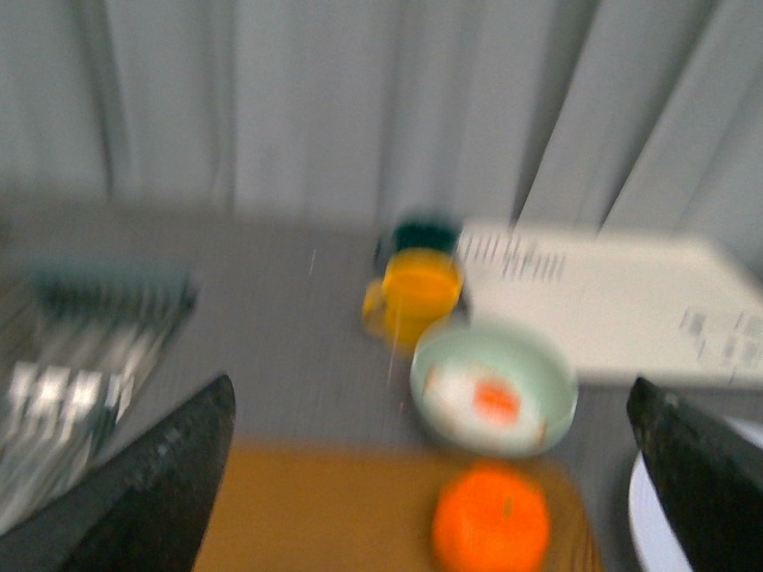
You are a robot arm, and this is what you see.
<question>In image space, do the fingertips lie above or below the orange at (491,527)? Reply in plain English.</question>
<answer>The fingertips appear above the orange at (491,527) in the camera image.</answer>
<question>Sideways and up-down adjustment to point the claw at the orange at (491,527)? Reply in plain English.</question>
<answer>Adjust 56 mm to the right and 193 mm down.</answer>
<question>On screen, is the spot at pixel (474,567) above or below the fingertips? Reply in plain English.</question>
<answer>The spot at pixel (474,567) appears below the fingertips in the camera image.</answer>
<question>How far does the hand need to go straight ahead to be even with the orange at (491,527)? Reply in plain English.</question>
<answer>Close to 94 mm.</answer>
